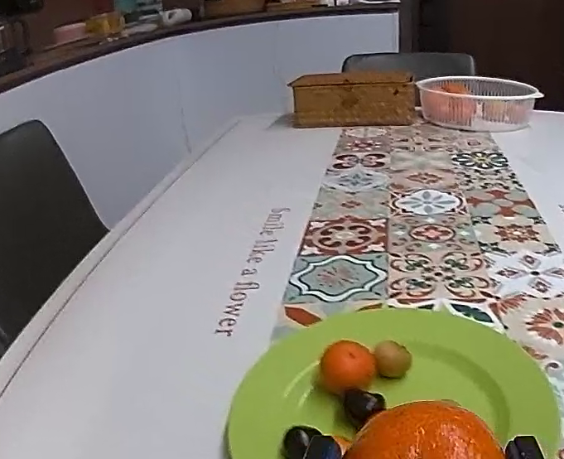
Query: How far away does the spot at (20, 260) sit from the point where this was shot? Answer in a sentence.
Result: The camera's distance to the spot at (20, 260) comes out to 98 cm.
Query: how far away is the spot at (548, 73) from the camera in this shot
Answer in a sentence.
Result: The spot at (548, 73) sits 215 cm from the camera.
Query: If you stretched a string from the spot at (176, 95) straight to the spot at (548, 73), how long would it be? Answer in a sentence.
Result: The straight-line distance between the spot at (176, 95) and the spot at (548, 73) is 170 cm.
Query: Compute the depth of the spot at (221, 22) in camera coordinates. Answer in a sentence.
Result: Seen from the camera, the spot at (221, 22) lies at a depth of 196 cm.
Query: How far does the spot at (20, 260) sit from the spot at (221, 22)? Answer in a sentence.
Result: The distance of the spot at (221, 22) from the spot at (20, 260) is about 134 cm.
